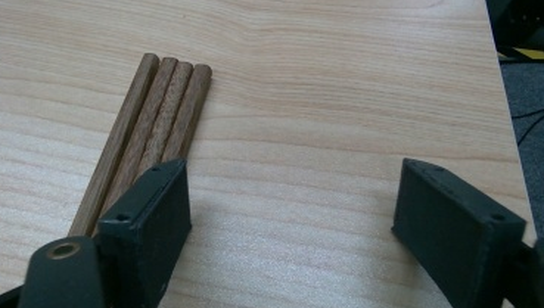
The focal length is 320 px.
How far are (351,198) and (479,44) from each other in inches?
4.10

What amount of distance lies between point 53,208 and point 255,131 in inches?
2.97

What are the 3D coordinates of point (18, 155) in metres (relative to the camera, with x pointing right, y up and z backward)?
(-0.095, -0.001, -0.117)

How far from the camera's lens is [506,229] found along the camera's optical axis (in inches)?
2.41

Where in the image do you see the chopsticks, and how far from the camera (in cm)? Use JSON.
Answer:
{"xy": [154, 121], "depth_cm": 11.7}

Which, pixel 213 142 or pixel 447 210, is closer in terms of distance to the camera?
pixel 447 210

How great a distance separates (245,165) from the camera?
0.116 m

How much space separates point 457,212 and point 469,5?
0.146 metres

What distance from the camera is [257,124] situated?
0.126 m

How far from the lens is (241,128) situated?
0.408 ft

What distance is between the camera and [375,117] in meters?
0.129

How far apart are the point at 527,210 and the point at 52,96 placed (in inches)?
7.26

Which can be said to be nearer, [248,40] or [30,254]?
[30,254]

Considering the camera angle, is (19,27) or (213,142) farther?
(19,27)

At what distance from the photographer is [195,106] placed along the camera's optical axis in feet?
0.401

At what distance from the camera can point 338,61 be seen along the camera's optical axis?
5.67 inches

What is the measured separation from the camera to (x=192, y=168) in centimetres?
11.5

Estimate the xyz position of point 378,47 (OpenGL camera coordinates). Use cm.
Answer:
(4.9, 4.9, -14.9)
